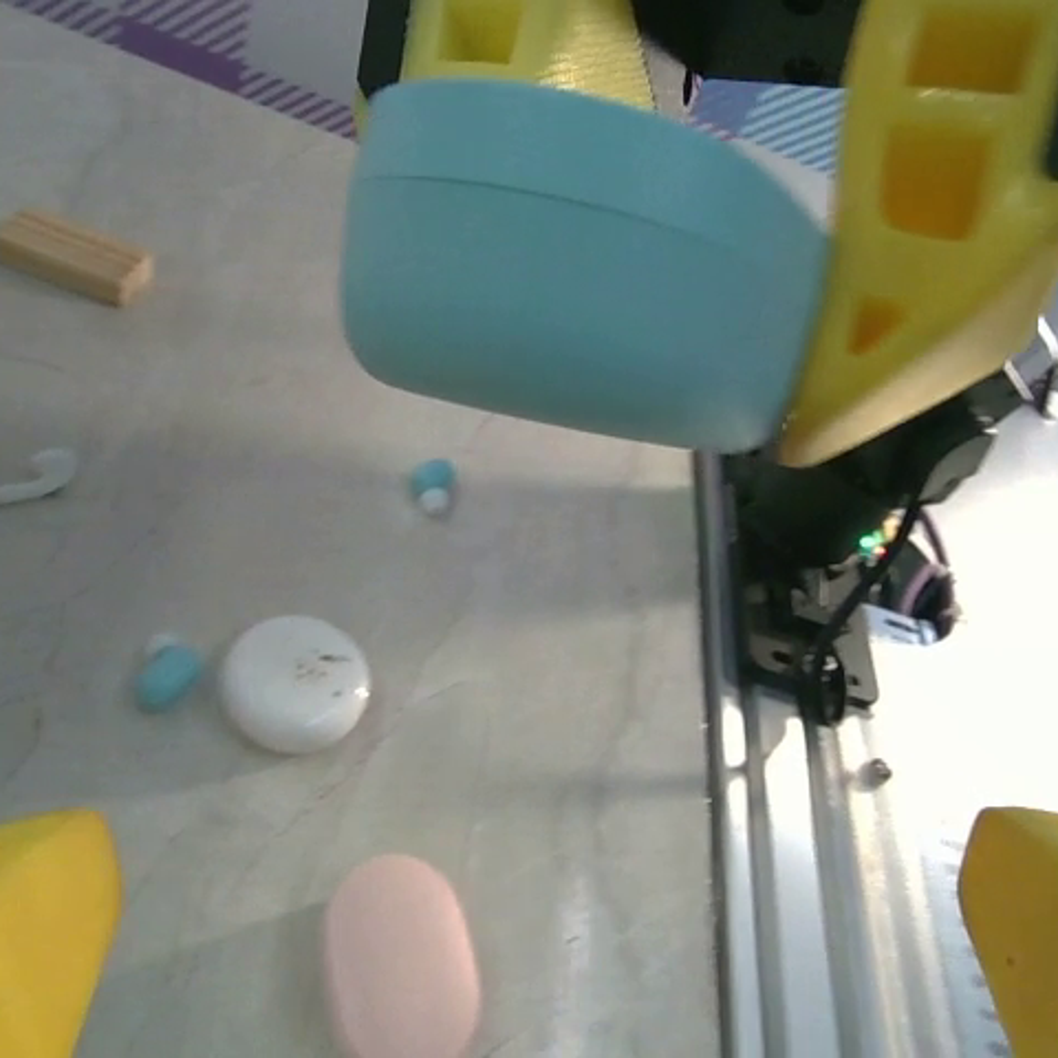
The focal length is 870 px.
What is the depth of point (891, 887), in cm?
33.9
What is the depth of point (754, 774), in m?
0.354
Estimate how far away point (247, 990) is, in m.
0.243
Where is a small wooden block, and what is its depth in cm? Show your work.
Pixel: (71, 256)
Edge pixels: (59, 288), (81, 228)
Size in pixels = √((81 − 59)² + (288 − 228)²) = 64 px
Actual size ≈ 3.0 cm
Depth = focal length × actual size / size in pixels = 870 × 3.0 / 64 = 40.8 cm
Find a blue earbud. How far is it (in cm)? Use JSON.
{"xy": [430, 486], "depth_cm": 38.8}
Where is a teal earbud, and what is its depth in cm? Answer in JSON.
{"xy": [168, 673], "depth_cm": 28.1}
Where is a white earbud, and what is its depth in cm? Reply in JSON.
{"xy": [49, 472], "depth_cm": 32.2}
